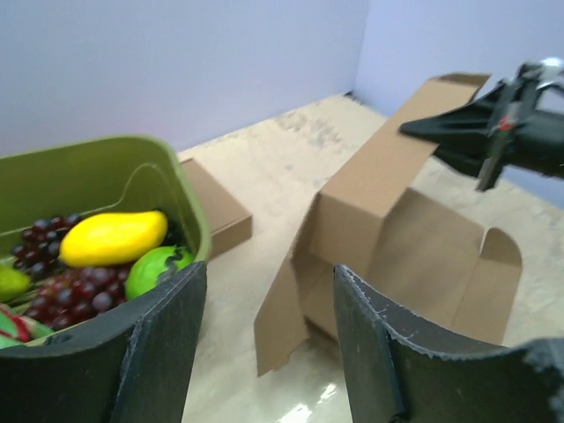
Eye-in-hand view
In terms of depth, which comes first from the camera: the cardboard at <426, 256> or the green ball at <161, 262>? The green ball, by the look of it.
What's the grasp width for the yellow mango at <107, 238>, in mm? Looks like 64mm.
What is the Euclidean distance between the yellow mango at <107, 238> and the green ball at <161, 262>, in mm? Best guess: 93mm.
